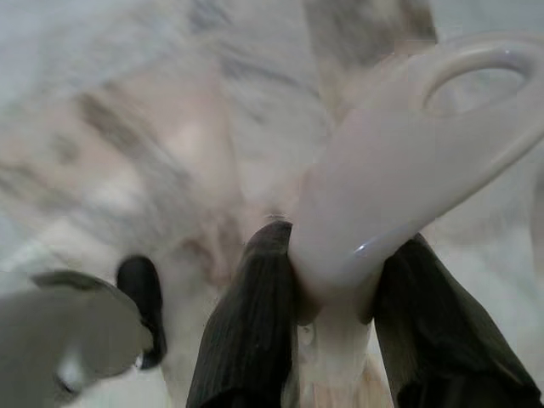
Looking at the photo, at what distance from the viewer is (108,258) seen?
62.5 centimetres

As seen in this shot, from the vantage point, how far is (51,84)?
0.607m

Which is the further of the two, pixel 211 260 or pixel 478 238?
pixel 478 238

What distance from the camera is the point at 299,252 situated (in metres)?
0.069

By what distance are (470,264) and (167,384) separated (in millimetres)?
741

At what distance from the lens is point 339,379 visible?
0.356 feet

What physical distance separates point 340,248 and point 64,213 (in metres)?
0.667

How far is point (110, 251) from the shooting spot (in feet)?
2.054

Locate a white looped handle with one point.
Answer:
(441, 137)

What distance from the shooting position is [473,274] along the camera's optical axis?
0.853 meters

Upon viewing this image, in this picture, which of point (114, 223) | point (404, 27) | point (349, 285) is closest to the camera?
point (349, 285)

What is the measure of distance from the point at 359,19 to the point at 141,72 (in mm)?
518

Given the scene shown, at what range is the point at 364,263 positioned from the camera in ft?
0.208

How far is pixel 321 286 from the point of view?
0.067 meters

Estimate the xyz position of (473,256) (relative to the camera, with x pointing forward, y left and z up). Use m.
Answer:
(0.853, -0.505, -0.133)

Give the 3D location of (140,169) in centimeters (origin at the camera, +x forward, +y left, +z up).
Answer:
(63.8, 24.0, 6.1)

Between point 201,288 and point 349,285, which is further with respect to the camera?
point 201,288

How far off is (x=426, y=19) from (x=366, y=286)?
0.985 m
